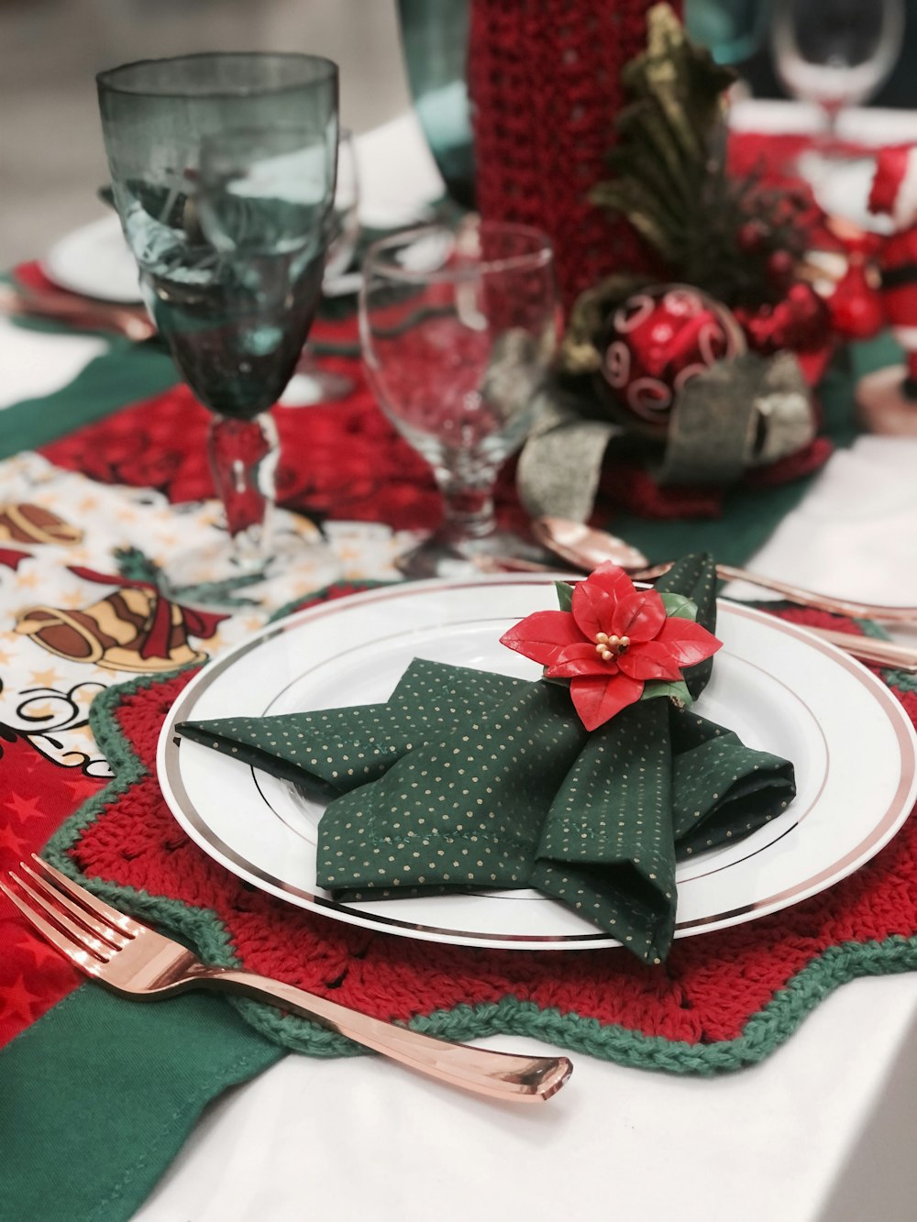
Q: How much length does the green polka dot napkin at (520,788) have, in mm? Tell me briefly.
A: Looks like 209 millimetres.
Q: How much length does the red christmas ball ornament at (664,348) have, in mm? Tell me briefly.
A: Looks like 69 millimetres.
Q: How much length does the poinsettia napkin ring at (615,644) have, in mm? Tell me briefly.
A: Looks like 78 millimetres.
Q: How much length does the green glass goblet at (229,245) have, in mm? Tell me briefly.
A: Looks like 221 millimetres.
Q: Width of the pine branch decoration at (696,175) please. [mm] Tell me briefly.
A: 78 millimetres or so.
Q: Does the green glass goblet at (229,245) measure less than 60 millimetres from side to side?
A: no
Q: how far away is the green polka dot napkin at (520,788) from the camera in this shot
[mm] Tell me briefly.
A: It's 683 millimetres away.
